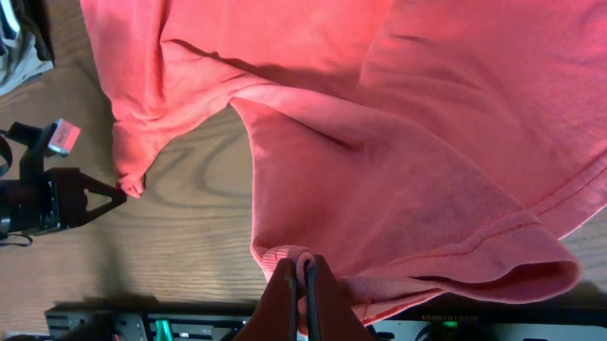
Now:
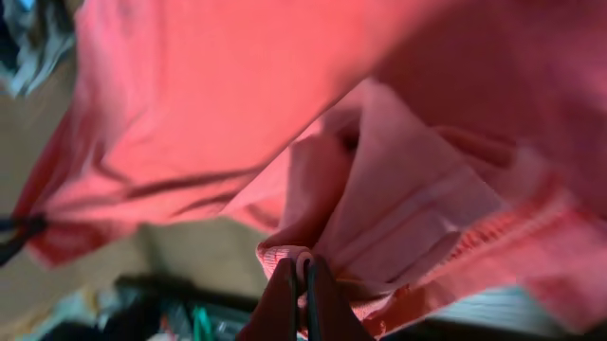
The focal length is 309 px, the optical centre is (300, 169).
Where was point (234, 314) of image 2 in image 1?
[201, 320]
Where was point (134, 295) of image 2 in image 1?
[79, 319]
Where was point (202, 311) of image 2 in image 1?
[164, 323]
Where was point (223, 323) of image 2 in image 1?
[184, 333]
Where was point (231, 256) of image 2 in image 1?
[201, 264]
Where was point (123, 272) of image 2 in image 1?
[61, 301]
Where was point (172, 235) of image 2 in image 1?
[136, 252]
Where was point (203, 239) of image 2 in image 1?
[172, 251]
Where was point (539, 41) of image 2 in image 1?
[425, 107]
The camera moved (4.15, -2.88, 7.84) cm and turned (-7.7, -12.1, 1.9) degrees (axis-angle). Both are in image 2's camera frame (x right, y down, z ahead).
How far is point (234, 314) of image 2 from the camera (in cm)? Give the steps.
Match in image 1: (201, 320)
Lens distortion: small
Without the rotation = (201, 320) rotated by (7.7, 12.1, -1.9) degrees = (277, 268)
Shift in y = 268 − 314 = -46 px
Pixels from centre = 268 − 169 = 99 px
Depth = (focal length × move down − pixels from centre × move ahead) ÷ shift = (309 × (-2.88) − 99 × 7.84) ÷ (-46) = (-889.92 − 776.16) ÷ (-46) = -1666.08 ÷ (-46) = 36.2 cm
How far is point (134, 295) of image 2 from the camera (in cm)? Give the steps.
Match in image 1: (79, 319)
Lens distortion: small
Without the rotation = (79, 319) rotated by (7.7, 12.1, -1.9) degrees = (177, 262)
Shift in x = 177 − 134 = 43 px
Pixels from centre = 177 − 300 = -123 px
Depth = (focal length × move right − pixels from centre × move ahead) ÷ shift = (309 × 4.15 − (-123) × 7.84) ÷ 43 = (1282.35 − (-964.32)) ÷ 43 = 2246.67 ÷ 43 = 52.2 cm
